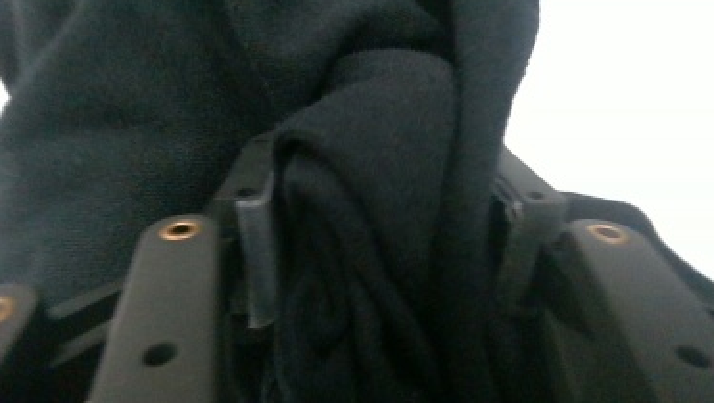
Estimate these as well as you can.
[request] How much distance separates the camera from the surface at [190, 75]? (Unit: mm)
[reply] 102 millimeters
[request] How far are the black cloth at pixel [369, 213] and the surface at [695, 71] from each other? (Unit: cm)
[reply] 16.3 centimeters
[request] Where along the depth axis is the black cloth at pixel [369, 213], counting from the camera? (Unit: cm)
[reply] 8.0 centimeters
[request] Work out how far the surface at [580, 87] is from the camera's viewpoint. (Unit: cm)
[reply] 15.7 centimeters
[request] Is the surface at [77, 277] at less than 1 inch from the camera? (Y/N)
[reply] N
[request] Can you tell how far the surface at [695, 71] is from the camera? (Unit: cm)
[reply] 16.5 centimeters
